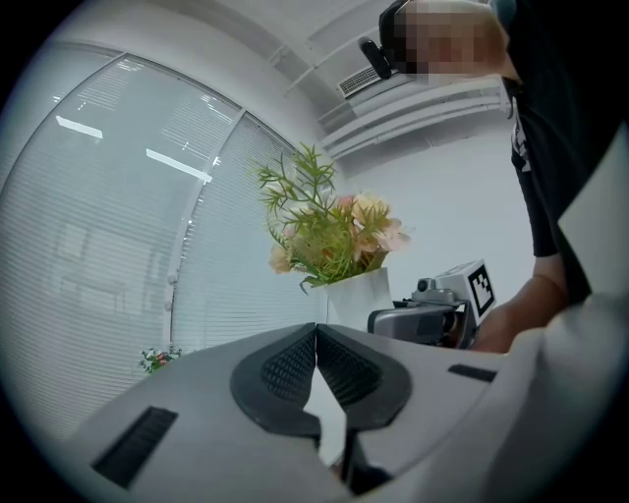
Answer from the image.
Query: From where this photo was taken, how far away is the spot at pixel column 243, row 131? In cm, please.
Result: About 80.7 cm from the camera.
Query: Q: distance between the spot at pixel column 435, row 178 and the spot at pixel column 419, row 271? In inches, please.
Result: Looks like 37.0 in.
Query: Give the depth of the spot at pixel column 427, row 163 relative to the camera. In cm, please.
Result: About 120.1 cm from the camera.
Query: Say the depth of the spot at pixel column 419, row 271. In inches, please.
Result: It's roughly 43.2 in from the lens.
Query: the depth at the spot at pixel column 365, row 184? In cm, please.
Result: Roughly 161.8 cm from the viewpoint.
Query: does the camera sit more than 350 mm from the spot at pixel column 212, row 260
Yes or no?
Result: yes
